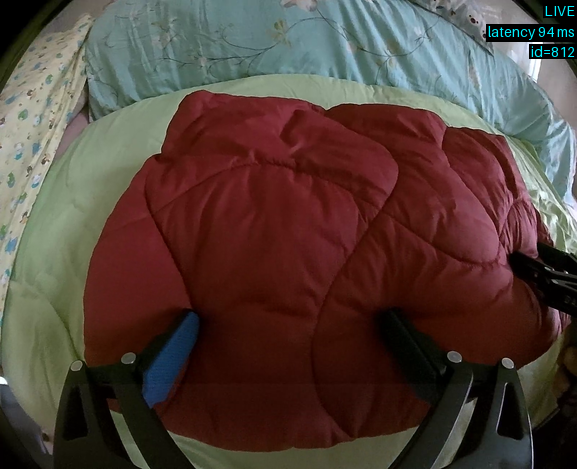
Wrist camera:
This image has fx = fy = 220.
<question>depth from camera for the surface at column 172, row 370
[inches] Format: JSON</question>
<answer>{"result_in": 2.9}</answer>
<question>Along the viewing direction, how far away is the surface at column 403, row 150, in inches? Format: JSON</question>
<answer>{"result_in": 6.3}</answer>
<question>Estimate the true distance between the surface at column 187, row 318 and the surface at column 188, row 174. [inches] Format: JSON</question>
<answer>{"result_in": 3.8}</answer>
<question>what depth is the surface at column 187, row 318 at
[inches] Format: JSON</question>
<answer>{"result_in": 3.8}</answer>
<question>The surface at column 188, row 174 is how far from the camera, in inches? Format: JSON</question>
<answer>{"result_in": 5.4}</answer>
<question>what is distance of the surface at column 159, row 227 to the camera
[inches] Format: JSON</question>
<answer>{"result_in": 5.0}</answer>
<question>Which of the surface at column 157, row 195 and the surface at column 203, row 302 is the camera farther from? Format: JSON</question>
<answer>{"result": "surface at column 157, row 195"}</answer>
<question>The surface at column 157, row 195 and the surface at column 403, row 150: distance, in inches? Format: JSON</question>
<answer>{"result_in": 7.6}</answer>
